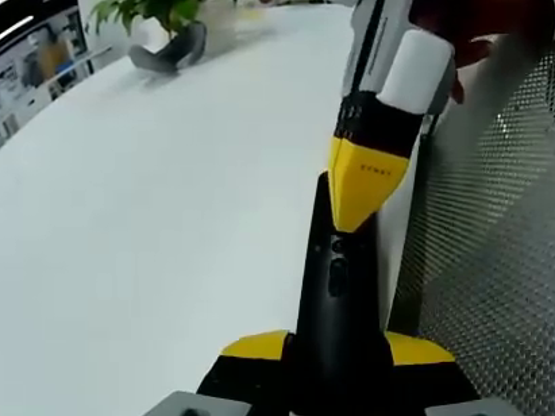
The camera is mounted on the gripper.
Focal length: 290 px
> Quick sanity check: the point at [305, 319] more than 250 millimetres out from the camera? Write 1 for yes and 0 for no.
0
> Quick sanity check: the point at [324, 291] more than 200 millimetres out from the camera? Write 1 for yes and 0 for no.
0
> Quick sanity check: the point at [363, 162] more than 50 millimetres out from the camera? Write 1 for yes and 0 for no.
1
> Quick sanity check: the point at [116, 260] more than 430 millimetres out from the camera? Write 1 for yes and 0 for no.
0
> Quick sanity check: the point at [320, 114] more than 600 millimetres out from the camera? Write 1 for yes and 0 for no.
0
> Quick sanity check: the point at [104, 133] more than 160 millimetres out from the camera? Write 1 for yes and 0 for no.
1
